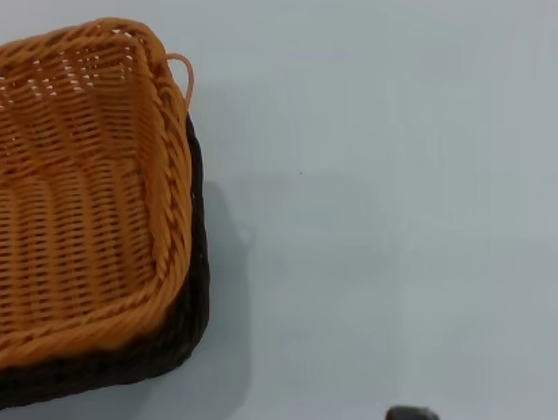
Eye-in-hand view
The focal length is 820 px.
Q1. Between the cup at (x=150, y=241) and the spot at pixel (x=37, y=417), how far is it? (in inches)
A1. Not found.

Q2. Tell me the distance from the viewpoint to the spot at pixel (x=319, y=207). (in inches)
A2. 22.2

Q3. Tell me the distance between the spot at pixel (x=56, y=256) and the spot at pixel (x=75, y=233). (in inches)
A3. 0.8

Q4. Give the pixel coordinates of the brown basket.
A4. (x=6, y=207)

